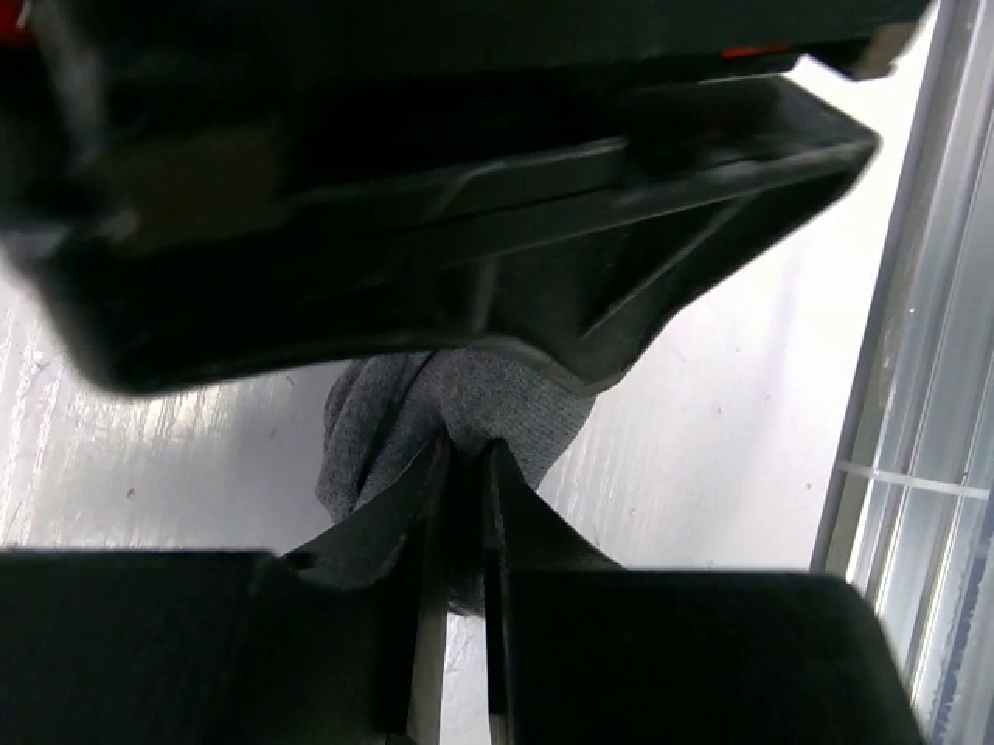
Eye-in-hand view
Question: Is the target, the plain grey fabric sock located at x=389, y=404, left or right of where the fingers are?
A. left
B. right
Answer: A.

